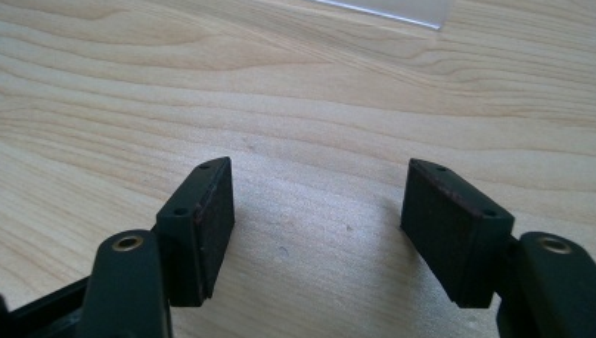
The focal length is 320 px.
the spot at pixel x=431, y=208 observed depth (cm) = 7.8
camera depth of the spot at pixel x=415, y=78 (cm) = 13.8
distance camera to the spot at pixel x=304, y=250 (cm) = 10.1
the spot at pixel x=273, y=158 observed depth (cm) = 11.7
depth of the spot at pixel x=207, y=142 (cm) = 12.0
estimated 3D distance, the spot at pixel x=434, y=136 to the spot at pixel x=304, y=250 (cm) = 6.7
the spot at pixel x=434, y=136 distance from lens (cm) = 12.3
the spot at pixel x=81, y=155 depth estimate (cm) = 11.7
